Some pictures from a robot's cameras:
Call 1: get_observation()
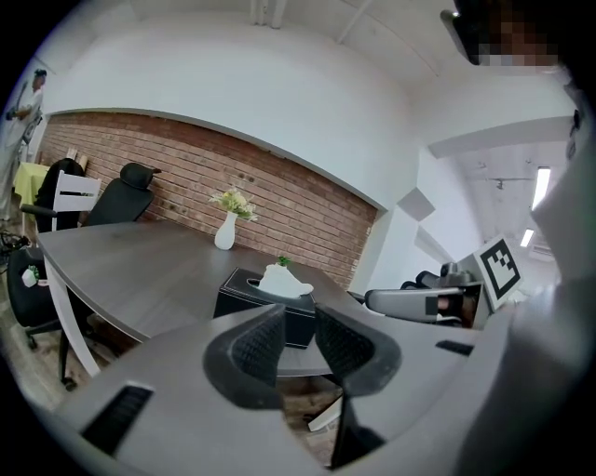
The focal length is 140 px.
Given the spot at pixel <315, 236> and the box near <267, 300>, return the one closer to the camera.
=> box near <267, 300>
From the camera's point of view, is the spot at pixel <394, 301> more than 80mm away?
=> Yep
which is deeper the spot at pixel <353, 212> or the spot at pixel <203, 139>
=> spot at pixel <353, 212>
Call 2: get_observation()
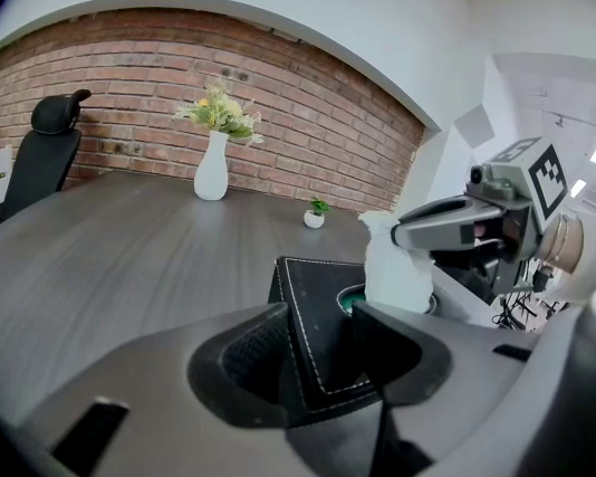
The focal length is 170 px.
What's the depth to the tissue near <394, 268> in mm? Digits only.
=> 148
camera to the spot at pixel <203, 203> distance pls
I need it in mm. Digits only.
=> 458
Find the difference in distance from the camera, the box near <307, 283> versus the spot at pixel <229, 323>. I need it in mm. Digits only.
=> 61
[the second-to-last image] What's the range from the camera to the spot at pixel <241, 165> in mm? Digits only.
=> 841
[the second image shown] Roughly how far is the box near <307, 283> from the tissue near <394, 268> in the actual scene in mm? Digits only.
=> 87
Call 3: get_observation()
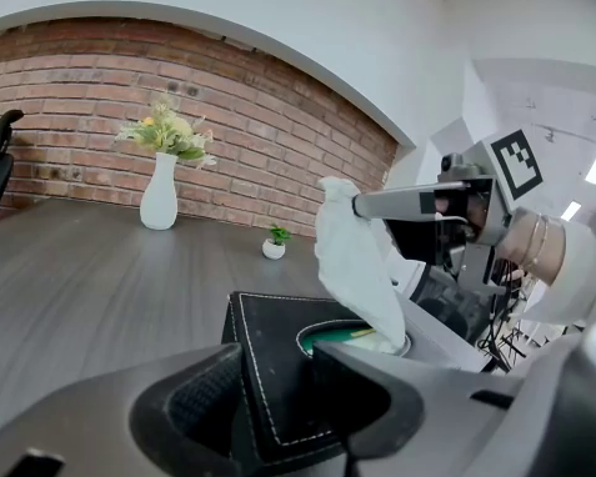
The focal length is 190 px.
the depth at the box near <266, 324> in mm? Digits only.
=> 123
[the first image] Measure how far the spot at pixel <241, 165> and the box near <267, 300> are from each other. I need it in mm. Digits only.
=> 901
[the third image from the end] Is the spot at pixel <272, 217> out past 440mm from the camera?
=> Yep
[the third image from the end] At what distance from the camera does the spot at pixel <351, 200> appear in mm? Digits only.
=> 1097
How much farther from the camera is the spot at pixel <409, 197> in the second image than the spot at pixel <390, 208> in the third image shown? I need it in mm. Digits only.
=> 758
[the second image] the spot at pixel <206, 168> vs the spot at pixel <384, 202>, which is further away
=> spot at pixel <384, 202>
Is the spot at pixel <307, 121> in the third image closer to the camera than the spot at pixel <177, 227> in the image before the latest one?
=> Nope
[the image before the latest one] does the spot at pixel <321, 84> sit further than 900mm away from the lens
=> Nope
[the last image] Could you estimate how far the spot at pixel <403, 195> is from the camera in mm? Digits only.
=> 159
